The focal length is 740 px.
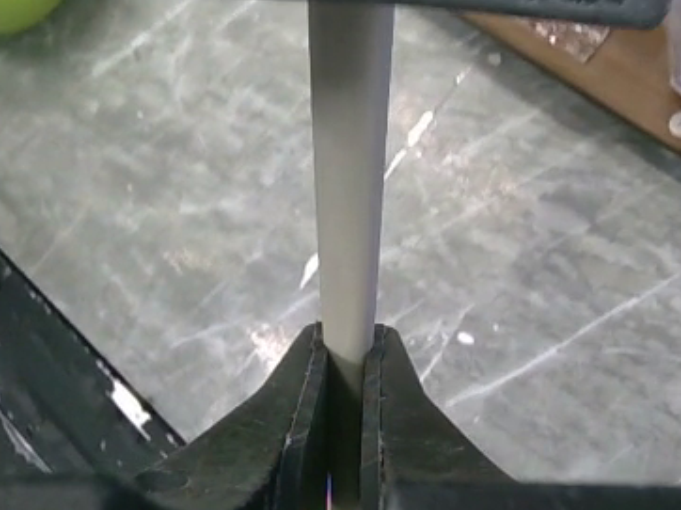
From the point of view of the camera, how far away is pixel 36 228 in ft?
1.487

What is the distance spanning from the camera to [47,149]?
46.2 centimetres

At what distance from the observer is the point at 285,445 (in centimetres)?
8.6

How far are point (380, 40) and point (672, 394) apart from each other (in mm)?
276

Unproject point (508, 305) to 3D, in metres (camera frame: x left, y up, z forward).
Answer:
(-0.080, -0.024, 0.348)

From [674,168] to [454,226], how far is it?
0.106 m

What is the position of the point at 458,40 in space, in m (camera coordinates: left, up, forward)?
(-0.061, 0.112, 0.383)

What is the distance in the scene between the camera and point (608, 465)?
0.320 m

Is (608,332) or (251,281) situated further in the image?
(251,281)

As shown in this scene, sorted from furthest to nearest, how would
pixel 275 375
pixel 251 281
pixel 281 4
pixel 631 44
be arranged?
pixel 281 4, pixel 251 281, pixel 631 44, pixel 275 375

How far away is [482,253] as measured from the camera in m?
0.357

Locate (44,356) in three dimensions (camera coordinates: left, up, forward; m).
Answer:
(0.169, -0.058, 0.431)

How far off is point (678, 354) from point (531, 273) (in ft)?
0.242

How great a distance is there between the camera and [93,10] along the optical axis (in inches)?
18.55

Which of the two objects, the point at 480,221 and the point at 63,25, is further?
the point at 63,25

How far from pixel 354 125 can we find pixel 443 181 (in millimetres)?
274

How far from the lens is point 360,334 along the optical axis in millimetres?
124

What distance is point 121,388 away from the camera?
1.346ft

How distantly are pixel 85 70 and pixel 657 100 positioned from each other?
0.334 m

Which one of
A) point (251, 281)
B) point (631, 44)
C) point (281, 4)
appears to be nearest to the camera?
point (631, 44)

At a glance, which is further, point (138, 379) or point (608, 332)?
point (138, 379)

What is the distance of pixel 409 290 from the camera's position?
366mm

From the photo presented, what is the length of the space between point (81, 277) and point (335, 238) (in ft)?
1.161
